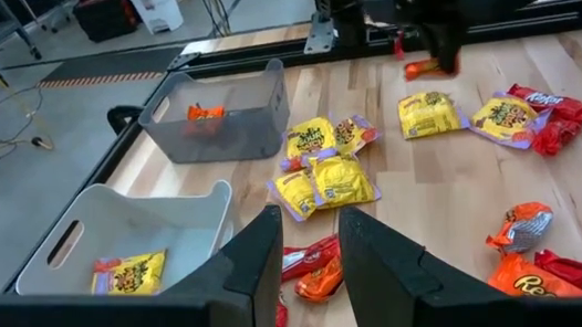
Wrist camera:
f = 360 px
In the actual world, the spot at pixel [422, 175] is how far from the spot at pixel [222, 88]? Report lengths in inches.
14.3in
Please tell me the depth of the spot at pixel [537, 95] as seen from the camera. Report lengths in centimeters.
44.4cm
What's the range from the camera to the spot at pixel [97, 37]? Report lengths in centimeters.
372.1cm
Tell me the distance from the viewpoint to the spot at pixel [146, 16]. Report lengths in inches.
136.7in
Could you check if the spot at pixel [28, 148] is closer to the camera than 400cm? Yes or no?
Yes
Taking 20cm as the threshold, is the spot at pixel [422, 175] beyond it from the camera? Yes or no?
Yes
